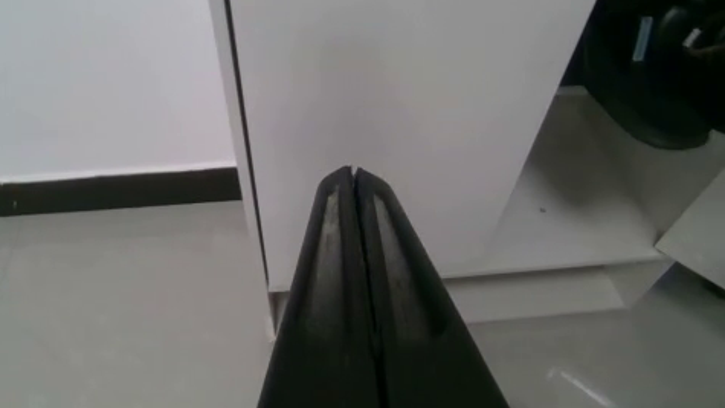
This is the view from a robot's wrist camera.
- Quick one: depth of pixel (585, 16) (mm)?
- 300 millimeters
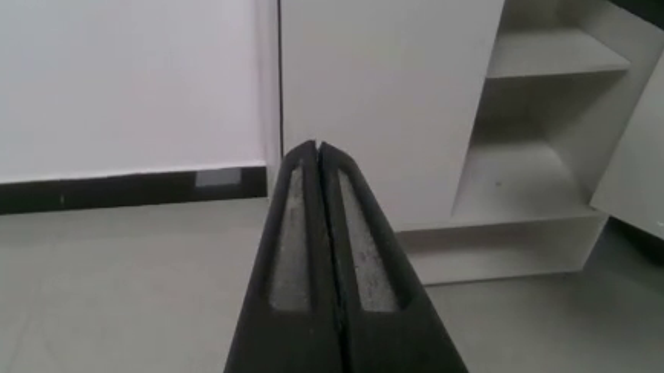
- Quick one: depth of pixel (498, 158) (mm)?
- 766 millimeters
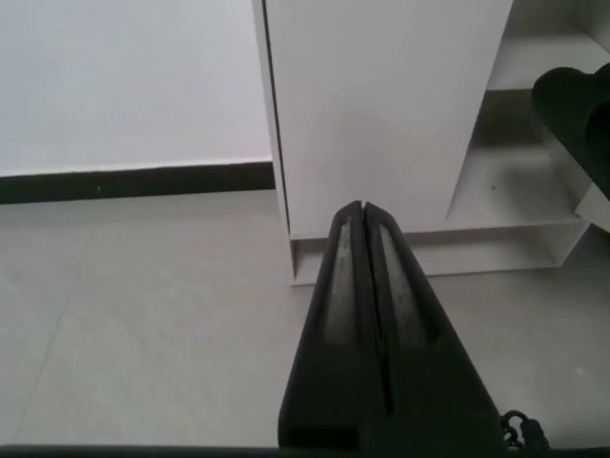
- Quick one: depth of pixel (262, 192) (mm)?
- 750 millimeters
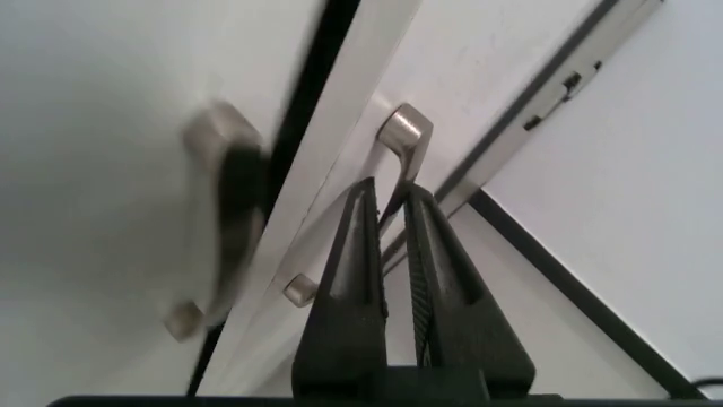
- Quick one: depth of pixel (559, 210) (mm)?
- 1252 millimeters
